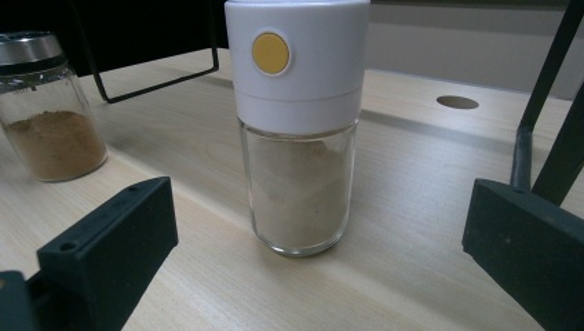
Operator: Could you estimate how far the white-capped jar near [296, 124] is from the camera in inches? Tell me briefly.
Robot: Close to 5.3 inches.
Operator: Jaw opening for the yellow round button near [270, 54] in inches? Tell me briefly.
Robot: About 0.6 inches across.
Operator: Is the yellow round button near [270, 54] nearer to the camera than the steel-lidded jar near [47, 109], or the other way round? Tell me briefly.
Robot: It's the yellow round button.
